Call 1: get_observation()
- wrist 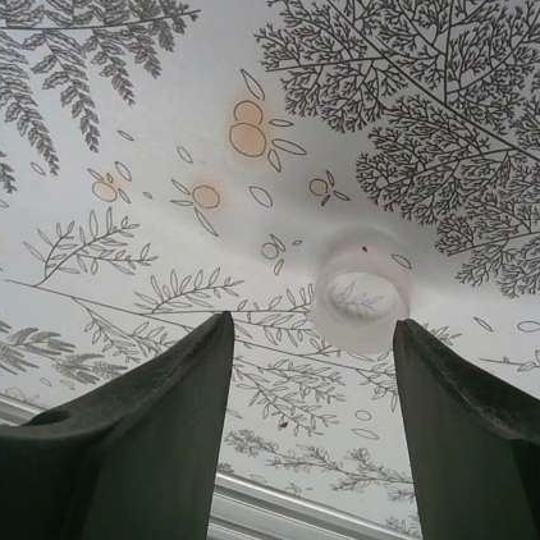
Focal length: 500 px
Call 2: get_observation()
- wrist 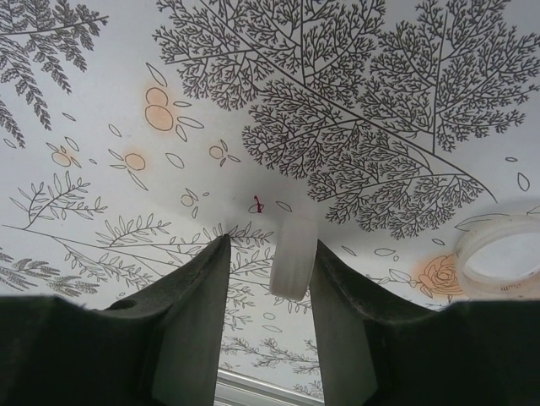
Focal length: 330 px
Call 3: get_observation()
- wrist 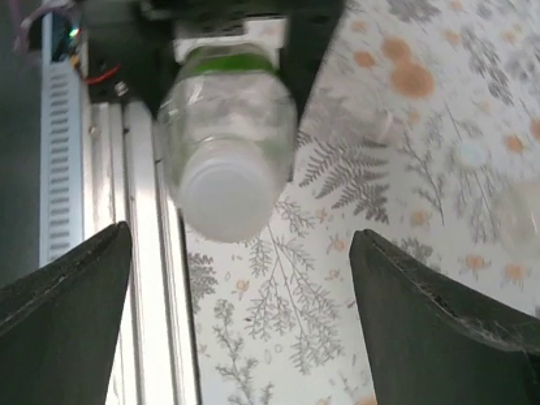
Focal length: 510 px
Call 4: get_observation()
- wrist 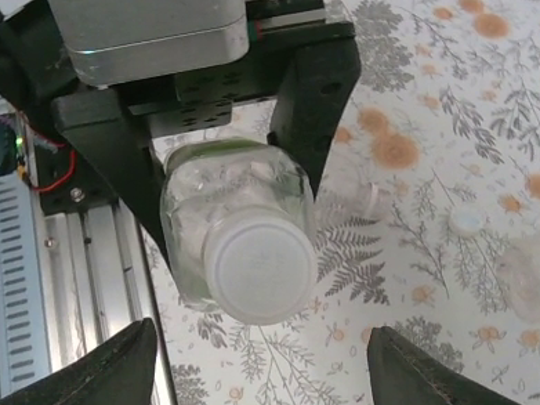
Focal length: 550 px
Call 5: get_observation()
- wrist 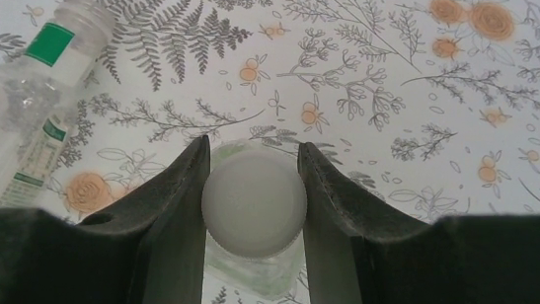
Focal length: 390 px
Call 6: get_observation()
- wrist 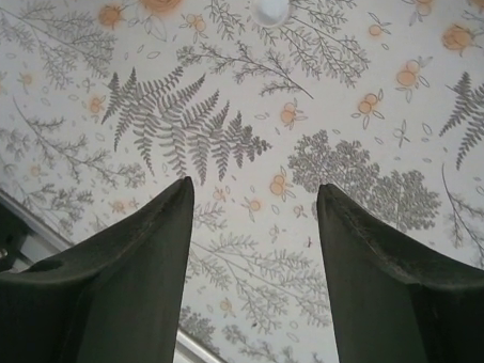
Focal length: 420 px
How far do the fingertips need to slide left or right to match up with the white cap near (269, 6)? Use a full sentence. The side offset from the fingertips to the white cap near (269, 6) works out to 0.3 inches right.
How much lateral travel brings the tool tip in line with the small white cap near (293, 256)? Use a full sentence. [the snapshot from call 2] Centering the tool tip on the small white cap near (293, 256) calls for a sideways translation of 0.4 inches right.
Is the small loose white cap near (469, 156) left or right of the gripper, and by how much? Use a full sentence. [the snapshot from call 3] For the fingers to line up with the small loose white cap near (469, 156), the hand should shift 8.7 inches right.
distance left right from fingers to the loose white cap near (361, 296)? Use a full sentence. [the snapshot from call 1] Laterally, the loose white cap near (361, 296) lies away from the gripper tips by 0.6 inches right.
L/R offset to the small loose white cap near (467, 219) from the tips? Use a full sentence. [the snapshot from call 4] The TCP must translate sideways to align with the small loose white cap near (467, 219), by 7.1 inches right.
